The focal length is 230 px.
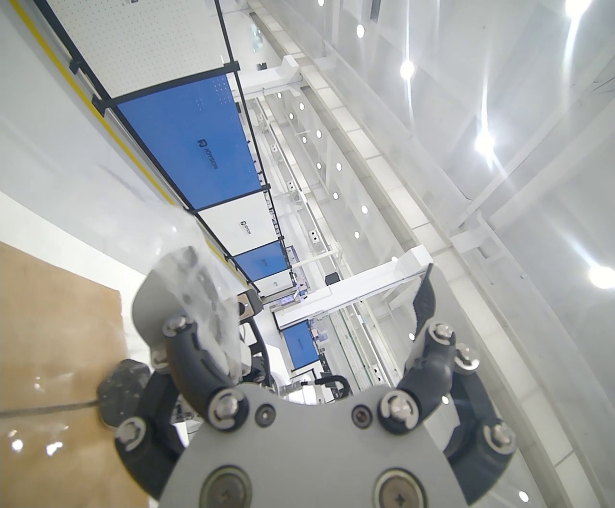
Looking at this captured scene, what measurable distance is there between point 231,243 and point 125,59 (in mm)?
2681

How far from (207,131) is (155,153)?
554mm

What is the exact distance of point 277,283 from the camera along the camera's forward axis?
246.79 inches

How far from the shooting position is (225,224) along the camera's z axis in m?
3.428

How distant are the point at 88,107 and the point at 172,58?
71.8cm

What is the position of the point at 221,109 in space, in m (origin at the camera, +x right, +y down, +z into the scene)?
(-0.855, -1.329, 2.070)

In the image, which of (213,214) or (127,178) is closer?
(127,178)

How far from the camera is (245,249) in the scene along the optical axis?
13.869 ft

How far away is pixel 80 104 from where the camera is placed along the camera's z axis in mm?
1465

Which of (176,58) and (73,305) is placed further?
(176,58)

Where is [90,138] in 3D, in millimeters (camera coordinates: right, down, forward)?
(-1554, -803, 1490)

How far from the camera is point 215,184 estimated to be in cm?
276.0

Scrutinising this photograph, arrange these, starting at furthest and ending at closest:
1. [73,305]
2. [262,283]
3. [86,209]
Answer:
[262,283], [86,209], [73,305]

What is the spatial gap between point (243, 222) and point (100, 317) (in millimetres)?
3469

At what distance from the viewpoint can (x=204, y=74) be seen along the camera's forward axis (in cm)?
179.3

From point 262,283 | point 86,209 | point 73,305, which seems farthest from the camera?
point 262,283

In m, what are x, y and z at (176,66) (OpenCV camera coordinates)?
(-1.063, -1.441, 1.672)

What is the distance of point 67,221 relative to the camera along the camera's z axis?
3.679 ft

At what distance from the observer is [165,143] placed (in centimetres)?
212.9

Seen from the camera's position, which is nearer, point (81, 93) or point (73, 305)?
point (73, 305)

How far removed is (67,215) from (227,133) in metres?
1.595

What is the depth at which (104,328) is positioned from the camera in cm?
22.9

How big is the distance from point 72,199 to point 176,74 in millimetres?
1256
